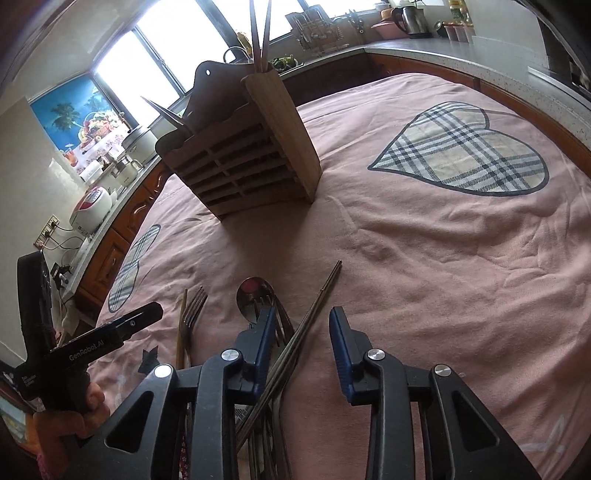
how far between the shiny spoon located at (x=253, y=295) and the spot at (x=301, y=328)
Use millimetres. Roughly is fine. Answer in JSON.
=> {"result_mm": 46}
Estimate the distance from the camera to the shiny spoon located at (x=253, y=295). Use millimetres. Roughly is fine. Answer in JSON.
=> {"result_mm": 166}
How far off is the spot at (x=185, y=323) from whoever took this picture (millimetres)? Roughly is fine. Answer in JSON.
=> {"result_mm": 199}
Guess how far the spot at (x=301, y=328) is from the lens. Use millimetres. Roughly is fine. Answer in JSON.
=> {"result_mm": 142}
